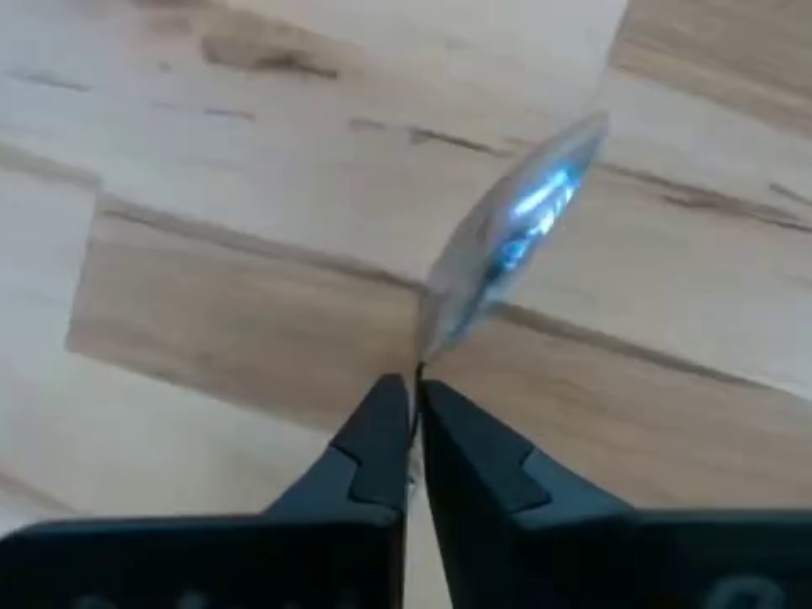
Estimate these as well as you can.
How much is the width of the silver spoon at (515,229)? Roughly 1.6 centimetres
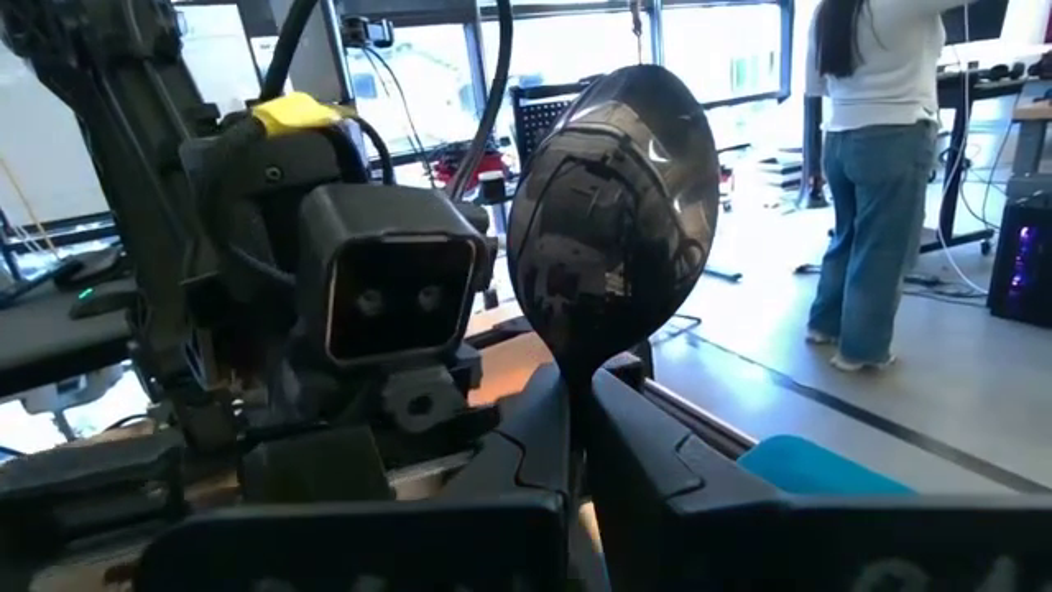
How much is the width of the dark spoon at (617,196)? Roughly 4.7 centimetres
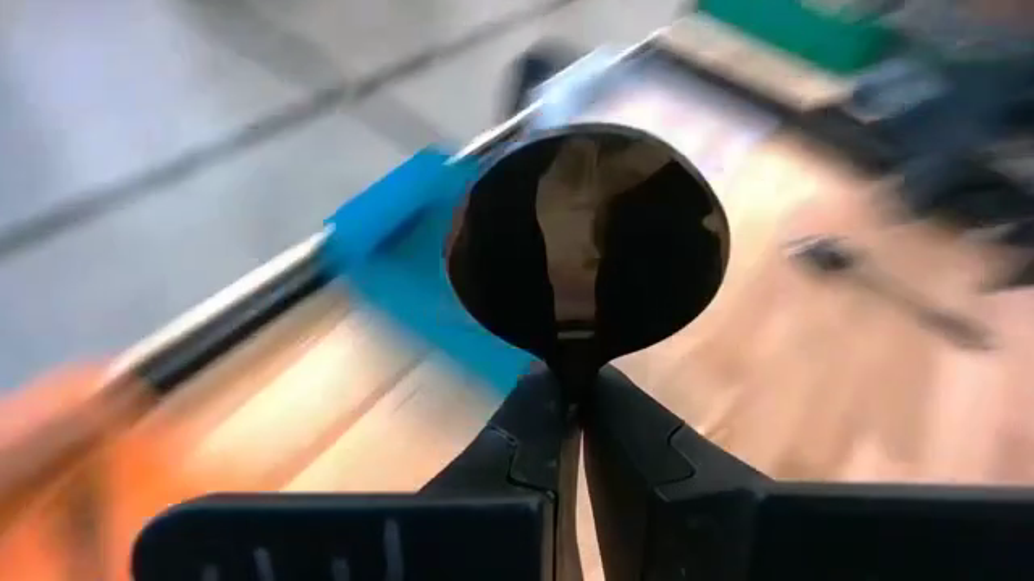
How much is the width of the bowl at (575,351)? Roughly 4.2 centimetres
